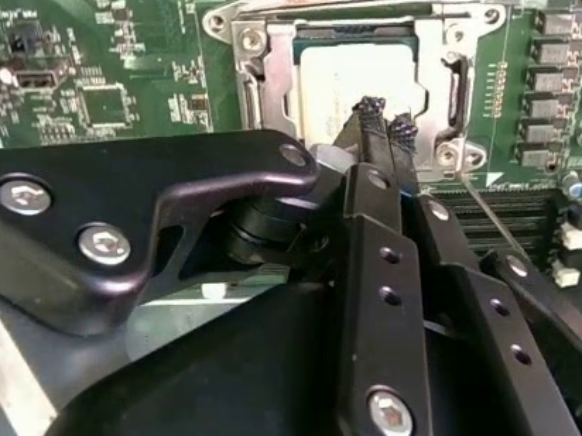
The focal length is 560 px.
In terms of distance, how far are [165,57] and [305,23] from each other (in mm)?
52

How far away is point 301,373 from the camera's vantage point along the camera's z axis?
0.074 m

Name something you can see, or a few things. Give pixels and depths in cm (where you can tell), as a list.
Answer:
- green circuit board (65, 55): 19.9 cm
- thin square silver cpu cover (277, 76): 19.2 cm
- thin wire rod (490, 216)

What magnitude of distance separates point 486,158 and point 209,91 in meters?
0.109

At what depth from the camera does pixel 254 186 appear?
0.104 metres

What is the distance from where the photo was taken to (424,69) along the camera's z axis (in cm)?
18.7

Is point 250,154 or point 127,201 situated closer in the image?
point 127,201

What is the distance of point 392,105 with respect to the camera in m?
0.195

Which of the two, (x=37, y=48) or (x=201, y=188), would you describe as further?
(x=37, y=48)

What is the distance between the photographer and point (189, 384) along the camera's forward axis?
0.215ft

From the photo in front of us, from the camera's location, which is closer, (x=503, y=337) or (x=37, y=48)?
(x=503, y=337)

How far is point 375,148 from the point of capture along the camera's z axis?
14.0cm

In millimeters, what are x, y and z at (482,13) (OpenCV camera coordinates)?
(65, -69, 181)

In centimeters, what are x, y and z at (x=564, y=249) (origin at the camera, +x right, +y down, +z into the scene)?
(11.1, 1.3, 22.1)

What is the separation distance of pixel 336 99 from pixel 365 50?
0.020 metres

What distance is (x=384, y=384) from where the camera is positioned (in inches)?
2.63

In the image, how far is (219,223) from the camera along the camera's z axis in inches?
4.34

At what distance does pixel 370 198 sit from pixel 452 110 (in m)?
0.102
